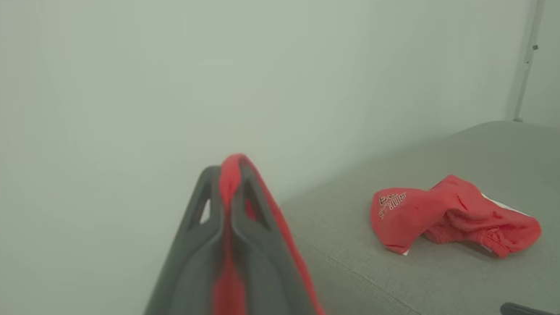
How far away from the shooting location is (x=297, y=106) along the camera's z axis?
2.874 ft

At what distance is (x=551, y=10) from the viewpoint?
138.3cm

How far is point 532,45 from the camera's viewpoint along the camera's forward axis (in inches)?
57.79

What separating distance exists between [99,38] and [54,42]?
0.221ft

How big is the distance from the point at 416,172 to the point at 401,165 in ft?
0.190

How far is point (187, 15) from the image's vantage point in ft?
2.010

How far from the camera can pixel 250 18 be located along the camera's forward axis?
0.703 meters

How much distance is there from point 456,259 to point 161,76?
0.559m

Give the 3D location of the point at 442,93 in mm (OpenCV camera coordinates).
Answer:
(589, -233, 1360)

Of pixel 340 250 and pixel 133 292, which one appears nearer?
pixel 340 250

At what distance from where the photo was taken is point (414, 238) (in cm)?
55.3

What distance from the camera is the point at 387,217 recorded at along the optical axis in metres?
0.590

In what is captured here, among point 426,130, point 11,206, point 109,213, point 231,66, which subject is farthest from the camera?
point 426,130

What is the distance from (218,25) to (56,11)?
0.284 metres

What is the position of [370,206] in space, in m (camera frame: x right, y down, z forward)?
(0.169, 0.091, 0.696)

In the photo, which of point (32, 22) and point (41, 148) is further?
point (41, 148)

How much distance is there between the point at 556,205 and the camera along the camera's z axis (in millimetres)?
717

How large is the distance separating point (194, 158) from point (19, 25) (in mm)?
383

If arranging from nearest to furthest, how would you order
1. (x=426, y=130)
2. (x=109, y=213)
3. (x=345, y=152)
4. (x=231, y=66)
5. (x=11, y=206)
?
(x=11, y=206) < (x=109, y=213) < (x=231, y=66) < (x=345, y=152) < (x=426, y=130)

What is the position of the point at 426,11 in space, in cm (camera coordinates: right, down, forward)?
(43.5, -43.5, 109.8)

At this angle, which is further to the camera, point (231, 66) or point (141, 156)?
point (231, 66)

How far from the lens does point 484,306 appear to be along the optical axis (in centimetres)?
47.9

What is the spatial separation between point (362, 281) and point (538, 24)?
140.9cm
